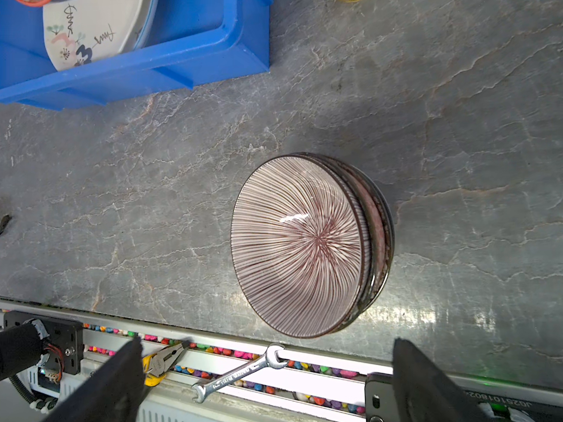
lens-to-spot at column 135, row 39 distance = 0.309 metres
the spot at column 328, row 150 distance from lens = 0.286 metres
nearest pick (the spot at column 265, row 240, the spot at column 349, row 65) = The spot at column 265, row 240
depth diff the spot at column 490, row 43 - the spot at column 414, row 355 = 0.147 metres
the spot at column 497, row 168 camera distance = 0.239 metres
